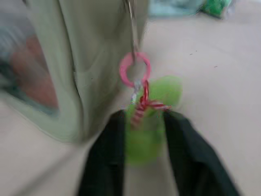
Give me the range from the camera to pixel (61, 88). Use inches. Approx. 3.6 in
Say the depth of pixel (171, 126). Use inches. Approx. 3.3 in
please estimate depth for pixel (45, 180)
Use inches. Approx. 4.4 in
